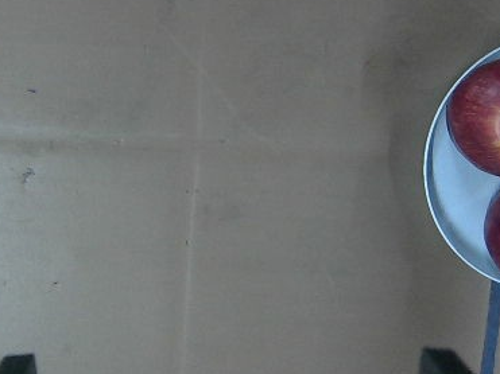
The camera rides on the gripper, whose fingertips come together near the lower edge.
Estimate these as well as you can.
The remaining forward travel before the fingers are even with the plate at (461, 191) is 29.6 cm.
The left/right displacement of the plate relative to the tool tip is 19.4 cm to the right.
